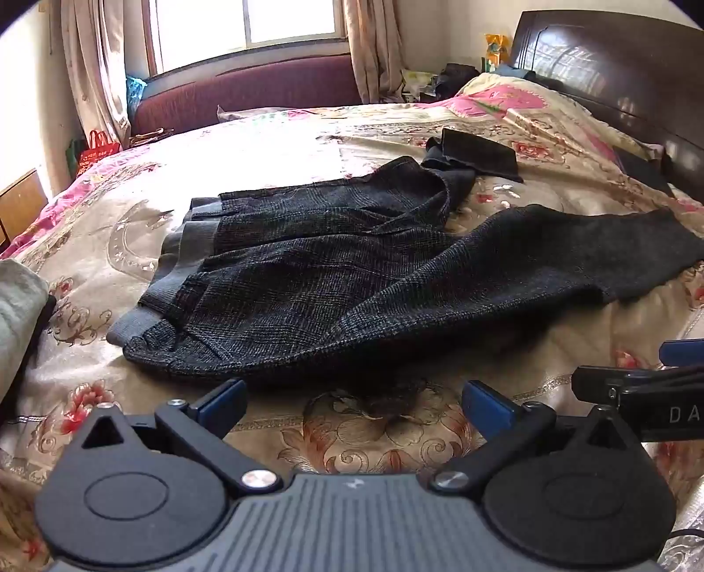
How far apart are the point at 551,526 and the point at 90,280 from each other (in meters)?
0.440

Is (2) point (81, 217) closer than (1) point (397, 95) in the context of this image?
Yes

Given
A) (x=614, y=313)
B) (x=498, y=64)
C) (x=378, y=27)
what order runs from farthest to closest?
(x=378, y=27)
(x=498, y=64)
(x=614, y=313)

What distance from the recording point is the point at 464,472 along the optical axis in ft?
0.204

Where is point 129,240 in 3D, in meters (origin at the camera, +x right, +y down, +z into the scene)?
(-0.303, -0.088, 0.360)

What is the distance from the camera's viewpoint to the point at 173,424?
76 mm

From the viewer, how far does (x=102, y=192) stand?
2.009 ft

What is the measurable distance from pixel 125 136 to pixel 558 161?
7.843ft

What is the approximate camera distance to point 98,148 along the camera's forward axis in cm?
152.9

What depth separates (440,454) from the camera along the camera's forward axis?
134 millimetres

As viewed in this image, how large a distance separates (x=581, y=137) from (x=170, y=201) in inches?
36.96

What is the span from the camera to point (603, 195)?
441 millimetres

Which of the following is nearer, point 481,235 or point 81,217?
point 481,235

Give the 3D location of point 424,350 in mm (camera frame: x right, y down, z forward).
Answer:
(42, 26, 193)

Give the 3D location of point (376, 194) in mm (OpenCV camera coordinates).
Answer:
(30, -149, 419)

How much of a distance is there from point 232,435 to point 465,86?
1.684m

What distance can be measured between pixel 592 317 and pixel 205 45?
2.664m

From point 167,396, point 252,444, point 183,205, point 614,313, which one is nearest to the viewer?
point 252,444

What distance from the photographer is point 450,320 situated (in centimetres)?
18.4

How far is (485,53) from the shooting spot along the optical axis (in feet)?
4.642

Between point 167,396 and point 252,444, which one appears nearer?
point 252,444

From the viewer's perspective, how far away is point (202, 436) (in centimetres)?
7.4

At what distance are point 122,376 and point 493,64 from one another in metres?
2.019
